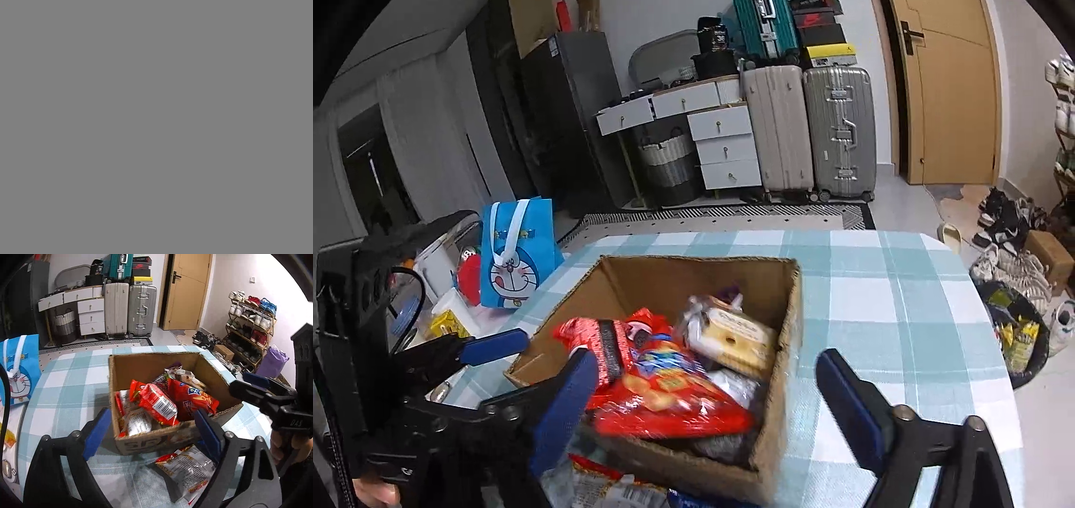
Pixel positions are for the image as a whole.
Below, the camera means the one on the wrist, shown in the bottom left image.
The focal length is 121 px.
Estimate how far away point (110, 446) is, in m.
0.179
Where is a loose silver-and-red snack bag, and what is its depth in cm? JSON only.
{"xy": [187, 467], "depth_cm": 13.2}
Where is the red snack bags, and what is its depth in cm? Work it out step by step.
Location: (162, 404)
Edge pixels: (152, 416), (168, 397)
Apparent size = sqrt((168 - 152)**2 + (416 - 397)**2) = 25 px
Real size ~ 3.3 cm
Distance = focal length * real size / apparent size = 121 * 3.3 / 25 = 16.0 cm
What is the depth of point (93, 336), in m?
1.528
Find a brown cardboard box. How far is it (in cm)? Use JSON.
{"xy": [156, 438], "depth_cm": 13.0}
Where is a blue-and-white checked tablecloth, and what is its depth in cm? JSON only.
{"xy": [64, 387], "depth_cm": 26.3}
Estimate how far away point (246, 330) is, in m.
1.275
